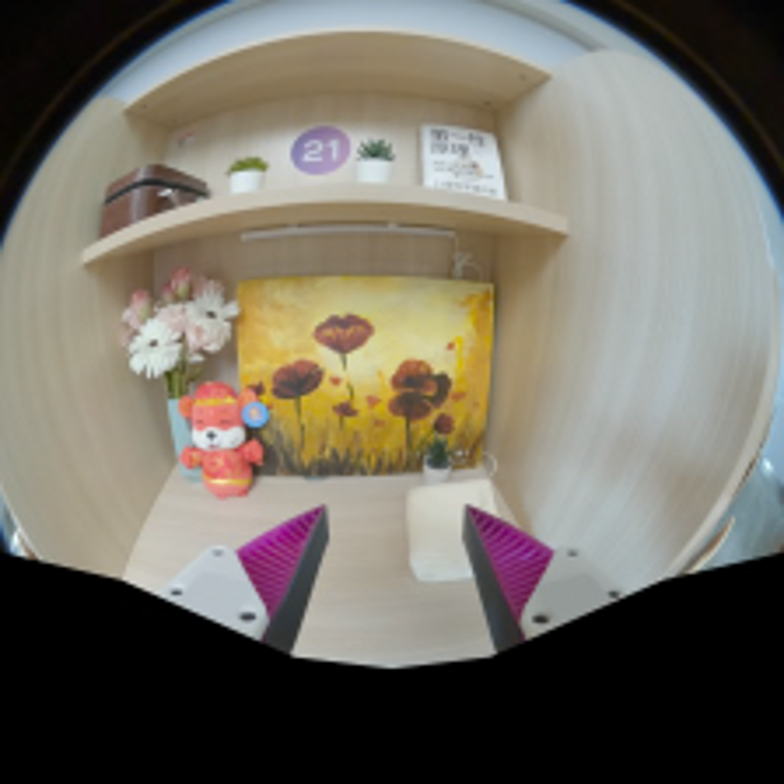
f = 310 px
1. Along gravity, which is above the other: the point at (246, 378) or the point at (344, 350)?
The point at (344, 350).
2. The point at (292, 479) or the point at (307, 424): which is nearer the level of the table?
The point at (292, 479).
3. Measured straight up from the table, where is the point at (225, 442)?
Approx. 13.1cm.
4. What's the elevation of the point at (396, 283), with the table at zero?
Approx. 37.5cm.
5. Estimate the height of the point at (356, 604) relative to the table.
Approx. 0.0cm.
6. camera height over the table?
Approx. 43.0cm.
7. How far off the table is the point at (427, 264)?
Approx. 41.0cm.
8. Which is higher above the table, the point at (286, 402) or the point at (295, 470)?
The point at (286, 402).
